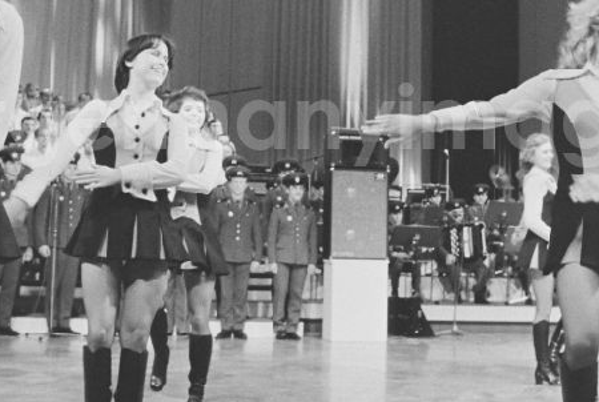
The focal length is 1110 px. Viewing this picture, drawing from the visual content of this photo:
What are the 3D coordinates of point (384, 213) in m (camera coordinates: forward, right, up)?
(11.39, 0.87, -0.13)

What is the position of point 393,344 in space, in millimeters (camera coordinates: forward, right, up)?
(11050, 933, -1416)

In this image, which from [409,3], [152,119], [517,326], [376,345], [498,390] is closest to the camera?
[152,119]

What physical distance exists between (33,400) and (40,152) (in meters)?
5.27

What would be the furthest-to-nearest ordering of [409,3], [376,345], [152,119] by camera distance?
[409,3] > [376,345] > [152,119]

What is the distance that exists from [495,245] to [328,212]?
3418mm

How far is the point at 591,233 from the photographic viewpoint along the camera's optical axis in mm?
3303

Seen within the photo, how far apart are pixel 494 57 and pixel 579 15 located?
1469 centimetres

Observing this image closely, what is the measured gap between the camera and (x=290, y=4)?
16.2m

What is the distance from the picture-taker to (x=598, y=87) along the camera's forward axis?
3471 millimetres

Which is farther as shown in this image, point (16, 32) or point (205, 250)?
point (205, 250)

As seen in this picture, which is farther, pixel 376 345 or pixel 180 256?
pixel 376 345

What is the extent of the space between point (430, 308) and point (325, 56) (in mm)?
4385

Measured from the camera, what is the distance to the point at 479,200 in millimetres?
13936

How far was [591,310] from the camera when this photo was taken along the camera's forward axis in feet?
10.9

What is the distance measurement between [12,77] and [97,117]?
4.95 feet

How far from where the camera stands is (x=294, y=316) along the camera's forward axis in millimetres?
11574

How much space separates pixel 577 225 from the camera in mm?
3363

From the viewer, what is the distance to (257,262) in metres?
12.1

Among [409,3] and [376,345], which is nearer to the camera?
[376,345]

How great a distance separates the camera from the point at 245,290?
38.2 ft

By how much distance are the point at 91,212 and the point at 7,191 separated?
636 cm

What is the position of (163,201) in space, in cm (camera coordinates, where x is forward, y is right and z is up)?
(425, -52, 0)
